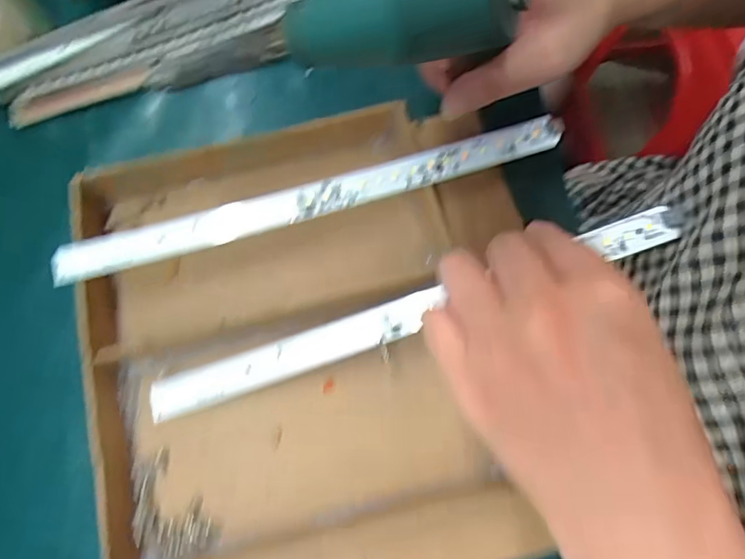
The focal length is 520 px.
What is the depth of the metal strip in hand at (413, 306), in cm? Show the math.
Opposite edges: (150, 405), (682, 219)
Physical size ≈ 29.4 cm
Size in pixels = sqrt((682 - 150)^2 + (405 - 219)^2) = 564 px
Distance = focal length * physical size / size in pixels = 520 * 29.4 / 564 = 27.1 cm
